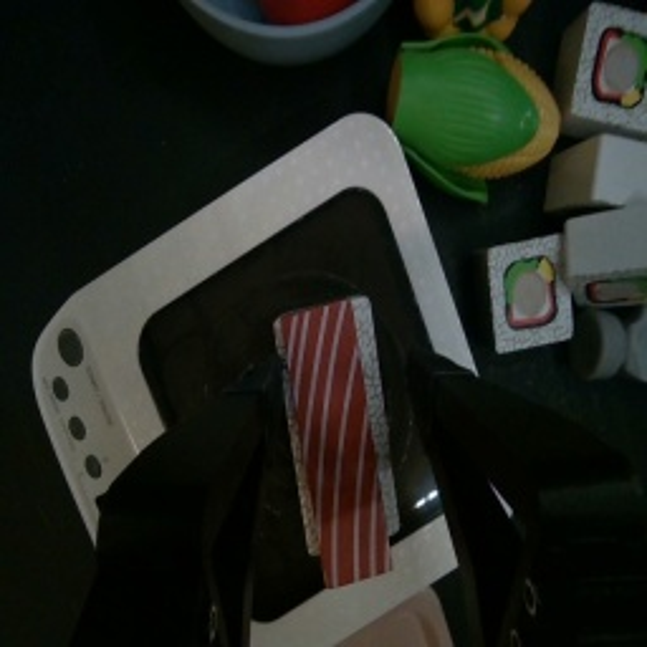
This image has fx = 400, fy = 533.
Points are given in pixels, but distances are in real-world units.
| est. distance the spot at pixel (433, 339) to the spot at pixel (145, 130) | 6 inches |
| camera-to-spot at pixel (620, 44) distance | 7 inches |
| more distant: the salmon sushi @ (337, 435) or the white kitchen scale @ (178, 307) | the white kitchen scale |
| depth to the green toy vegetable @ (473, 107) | 6 inches |
